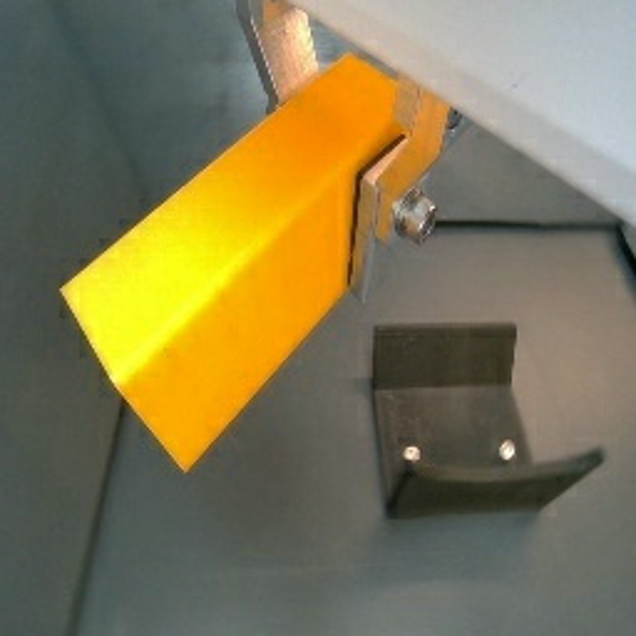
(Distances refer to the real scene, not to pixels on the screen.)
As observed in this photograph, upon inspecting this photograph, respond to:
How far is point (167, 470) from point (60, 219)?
17.5 cm

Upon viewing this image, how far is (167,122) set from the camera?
38.7cm

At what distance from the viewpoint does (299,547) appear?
10.78 inches

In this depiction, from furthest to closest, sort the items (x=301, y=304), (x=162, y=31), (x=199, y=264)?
(x=162, y=31) → (x=301, y=304) → (x=199, y=264)

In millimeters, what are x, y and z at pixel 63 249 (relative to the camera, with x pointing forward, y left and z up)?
(306, 196, 42)

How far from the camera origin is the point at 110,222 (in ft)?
1.146

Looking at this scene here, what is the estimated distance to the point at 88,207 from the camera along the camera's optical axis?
336 millimetres

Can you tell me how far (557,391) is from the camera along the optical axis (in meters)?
0.337

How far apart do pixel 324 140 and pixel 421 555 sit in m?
0.240

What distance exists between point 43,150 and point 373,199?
0.322 m

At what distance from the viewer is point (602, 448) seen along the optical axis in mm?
315

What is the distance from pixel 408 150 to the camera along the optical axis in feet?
0.364

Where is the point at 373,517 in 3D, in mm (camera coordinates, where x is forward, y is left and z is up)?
(285, -46, -109)

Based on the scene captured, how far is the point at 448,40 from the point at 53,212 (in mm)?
335

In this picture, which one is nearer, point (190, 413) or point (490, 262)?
point (190, 413)

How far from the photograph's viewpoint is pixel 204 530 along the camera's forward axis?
0.277 metres

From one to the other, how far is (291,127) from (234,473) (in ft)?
0.738

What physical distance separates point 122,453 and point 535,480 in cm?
29.4

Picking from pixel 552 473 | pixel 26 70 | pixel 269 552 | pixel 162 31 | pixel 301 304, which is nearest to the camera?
pixel 301 304

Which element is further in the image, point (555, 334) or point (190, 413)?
point (555, 334)

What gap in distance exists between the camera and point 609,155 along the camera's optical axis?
0.054 meters

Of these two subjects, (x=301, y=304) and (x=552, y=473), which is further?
(x=552, y=473)

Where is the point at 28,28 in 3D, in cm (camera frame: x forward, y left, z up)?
(33.8, 24.7, 19.2)
